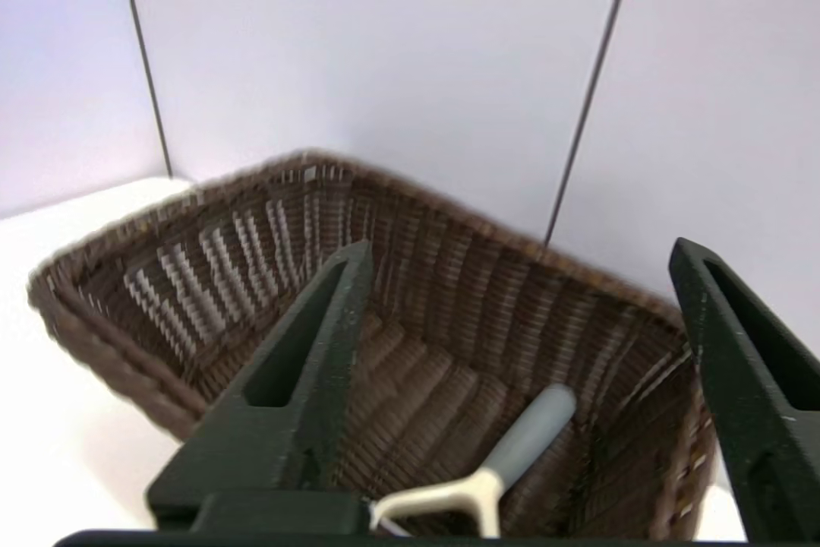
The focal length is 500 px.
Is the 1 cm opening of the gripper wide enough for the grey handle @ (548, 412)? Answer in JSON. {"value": false}
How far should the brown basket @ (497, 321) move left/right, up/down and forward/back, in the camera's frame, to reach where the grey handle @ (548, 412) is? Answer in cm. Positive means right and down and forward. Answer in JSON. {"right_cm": 3.3, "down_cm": 5.8, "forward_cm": -1.7}
